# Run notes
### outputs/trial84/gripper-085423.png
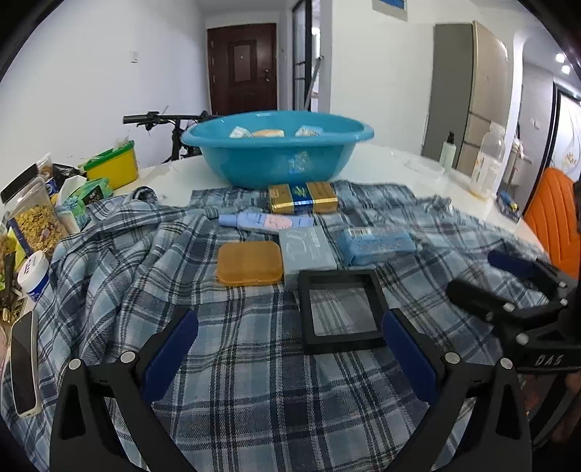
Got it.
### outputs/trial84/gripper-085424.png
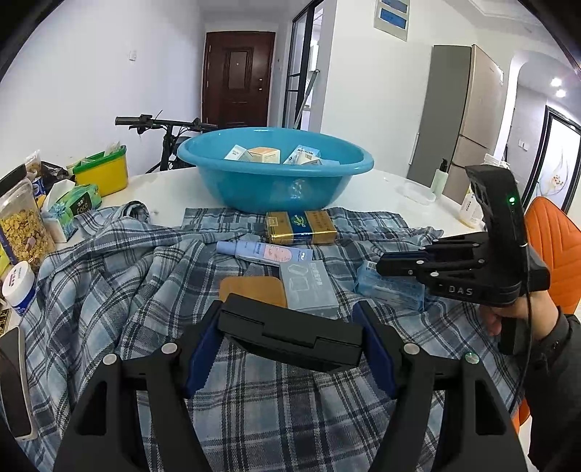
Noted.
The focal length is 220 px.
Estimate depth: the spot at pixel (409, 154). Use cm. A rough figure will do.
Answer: 172 cm
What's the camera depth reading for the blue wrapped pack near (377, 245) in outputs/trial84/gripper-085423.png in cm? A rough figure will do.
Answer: 21 cm
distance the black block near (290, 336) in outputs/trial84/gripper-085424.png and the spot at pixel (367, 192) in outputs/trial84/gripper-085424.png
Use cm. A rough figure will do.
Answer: 44 cm
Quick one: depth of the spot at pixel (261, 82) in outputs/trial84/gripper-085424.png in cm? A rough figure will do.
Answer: 317 cm
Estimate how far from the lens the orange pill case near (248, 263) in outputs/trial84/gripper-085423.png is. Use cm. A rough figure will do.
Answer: 20 cm
